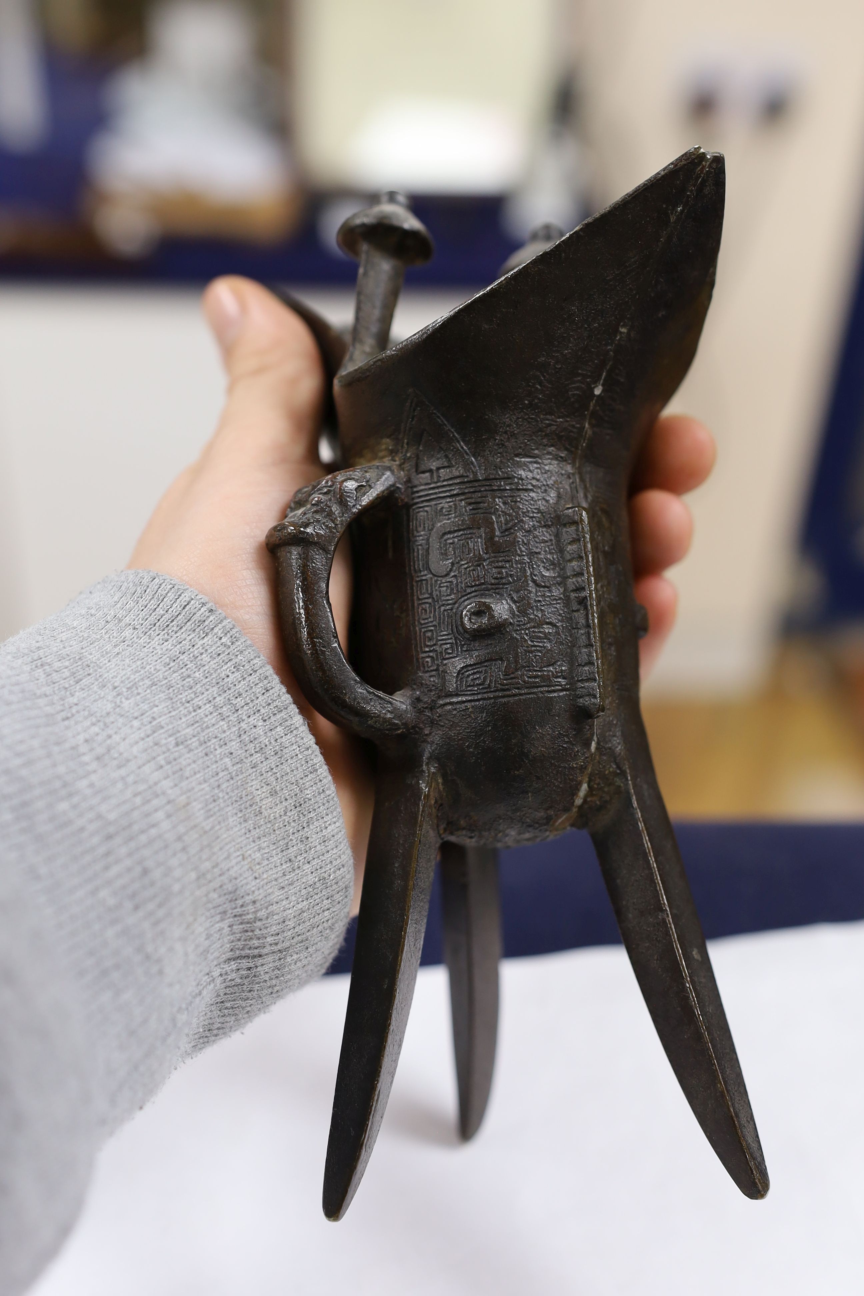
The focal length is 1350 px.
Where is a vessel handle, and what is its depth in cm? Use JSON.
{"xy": [314, 601], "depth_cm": 25.8}
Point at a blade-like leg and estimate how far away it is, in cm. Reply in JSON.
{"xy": [678, 964], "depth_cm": 25.5}
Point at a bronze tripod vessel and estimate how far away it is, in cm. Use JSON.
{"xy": [508, 624], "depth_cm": 25.7}
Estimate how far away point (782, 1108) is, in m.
0.324
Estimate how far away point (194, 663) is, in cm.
26.3
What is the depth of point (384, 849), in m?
0.262
